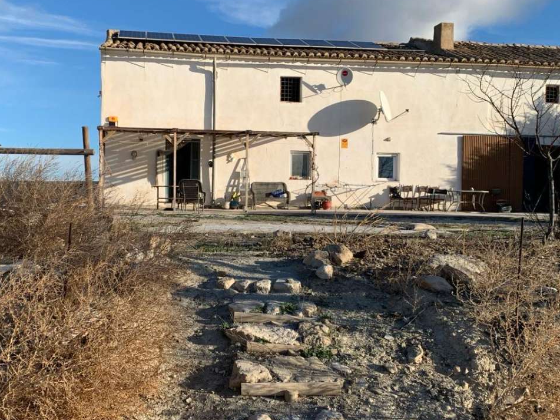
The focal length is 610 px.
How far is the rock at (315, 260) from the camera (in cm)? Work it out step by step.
Edge pixels: (302, 261), (330, 261)
Physical span: about 29.8 cm
Span in pixels = 330 - 302 = 28 px
Depth = focal length * physical span / span in pixels = 610 * 29.8 / 28 = 649.2 cm
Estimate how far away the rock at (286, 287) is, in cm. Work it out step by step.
Edge pixels: (272, 285), (301, 286)
Physical span: about 28.5 cm
Span in pixels = sqrt((301 - 272)^2 + (286 - 285)^2) = 29 px
Depth = focal length * physical span / span in pixels = 610 * 28.5 / 29 = 599.5 cm
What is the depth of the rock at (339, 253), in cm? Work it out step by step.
Edge pixels: (328, 255), (354, 255)
Physical span: about 27.8 cm
Span in pixels = 354 - 328 = 26 px
Depth = focal length * physical span / span in pixels = 610 * 27.8 / 26 = 652.2 cm
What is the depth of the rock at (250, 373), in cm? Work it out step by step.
Edge pixels: (229, 384), (272, 375)
Physical span: about 31.5 cm
Span in pixels = sqrt((272 - 229)^2 + (384 - 375)^2) = 44 px
Depth = focal length * physical span / span in pixels = 610 * 31.5 / 44 = 436.7 cm
